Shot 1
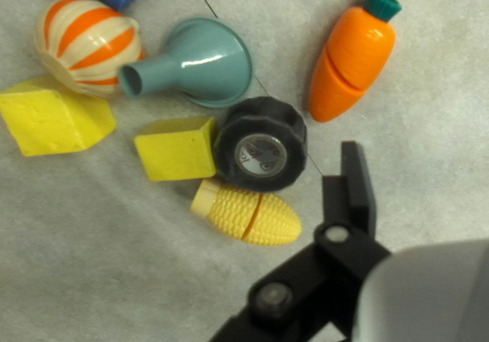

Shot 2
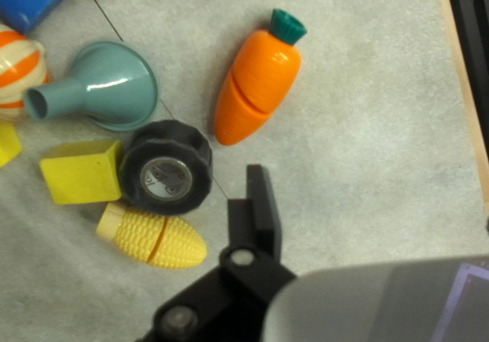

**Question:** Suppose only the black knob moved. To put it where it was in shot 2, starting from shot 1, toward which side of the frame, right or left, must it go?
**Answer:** left

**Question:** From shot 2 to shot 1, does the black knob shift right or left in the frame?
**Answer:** right

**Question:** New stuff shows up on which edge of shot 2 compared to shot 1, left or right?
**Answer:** right

